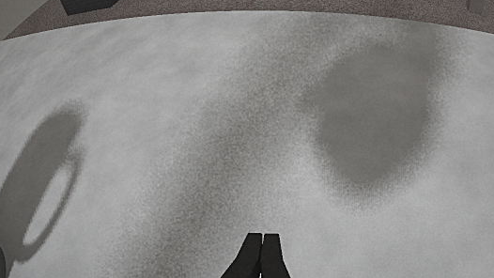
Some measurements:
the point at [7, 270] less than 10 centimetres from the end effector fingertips no
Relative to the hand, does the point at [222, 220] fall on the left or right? left
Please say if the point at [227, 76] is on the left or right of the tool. left
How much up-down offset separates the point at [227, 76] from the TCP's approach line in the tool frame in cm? up: 6.5 centimetres
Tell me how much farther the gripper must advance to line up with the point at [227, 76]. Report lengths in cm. about 18.8 centimetres
